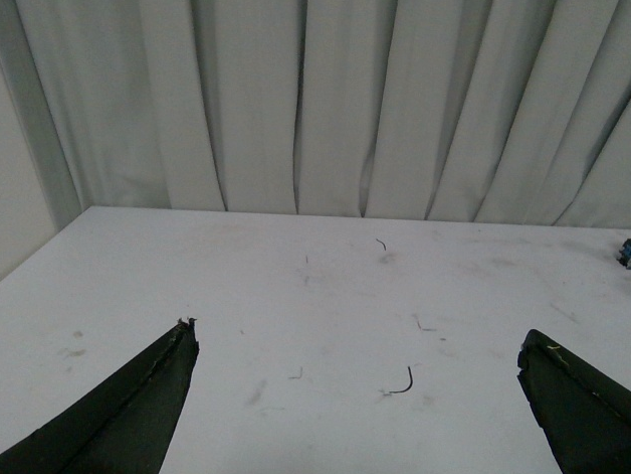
Tell me which of pixel (40, 139) and pixel (211, 393) is more distant from the lens. Tell me briefly.
Of pixel (40, 139) and pixel (211, 393), the more remote from the camera is pixel (40, 139).

Do you think pixel (332, 325) or pixel (364, 269) is closer to the camera? Tell me briefly.
Checking pixel (332, 325) against pixel (364, 269), the one with less depth is pixel (332, 325).

What distance is pixel (290, 209) from the camera at? Roughly is fine. Tell me briefly.
The z-distance from the camera to pixel (290, 209) is 691 mm.

distance from camera to pixel (241, 29)? Roughly is fine. Tell me briefly.
The camera sees pixel (241, 29) at a depth of 517 mm.

